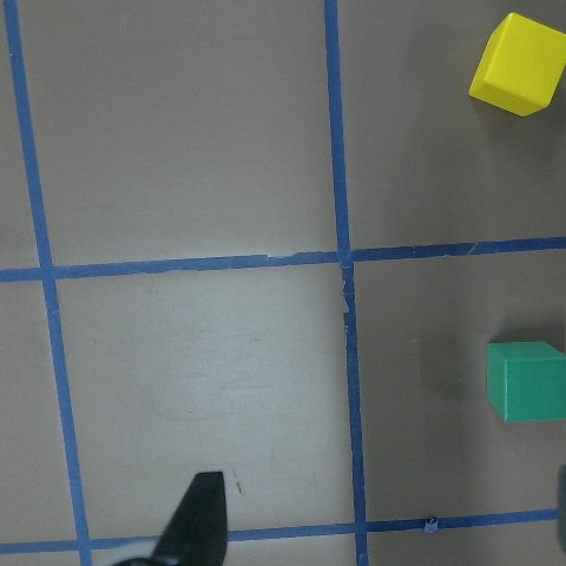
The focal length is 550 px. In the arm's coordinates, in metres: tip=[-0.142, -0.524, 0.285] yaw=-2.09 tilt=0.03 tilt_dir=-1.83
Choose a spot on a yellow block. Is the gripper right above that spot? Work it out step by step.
Yellow block: at (521, 61)
Going straight down, the gripper lands at: (352, 317)
Offset right in the picture ≈ 0.120 m
Offset up in the picture ≈ 0.186 m
Picture right, in the arm's axes = (cos(yaw), sin(yaw)) = (cos(-2.09), sin(-2.09)) = (-0.496, -0.868)
Picture up, in the arm's axes = (-sin(yaw), cos(yaw)) = (0.868, -0.496)
Move = offset right * picture right + offset up * picture up = 0.120 * (-0.496, -0.868) + 0.186 * (0.868, -0.496) = (0.102, -0.196) m
Goal = tip + move = (-0.142, -0.524) + (0.102, -0.196) = (-0.040, -0.720) m
Distance to move = sqrt(0.102^2 + (-0.196)^2) = 0.221 m
Lined up (within 0.02 m)? 0.221 >= 0.02, so no
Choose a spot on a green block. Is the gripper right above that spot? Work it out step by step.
Green block: at (530, 380)
Going straight down, the gripper lands at: (352, 317)
Offset right in the picture ≈ 0.131 m
Offset up in the picture ≈ -0.042 m
Picture right, in the arm's axes = (cos(yaw), sin(yaw)) = (cos(-2.09), sin(-2.09)) = (-0.496, -0.868)
Picture up, in the arm's axes = (-sin(yaw), cos(yaw)) = (0.868, -0.496)
Move = offset right * picture right + offset up * picture up = 0.131 * (-0.496, -0.868) + (-0.042) * (0.868, -0.496) = (-0.101, -0.093) m
Goal = tip + move = (-0.142, -0.524) + (-0.101, -0.093) = (-0.243, -0.617) m
Distance to move = sqrt((-0.101)^2 + (-0.093)^2) = 0.137 m
Lined up (within 0.02 m)? 0.137 >= 0.02, so no
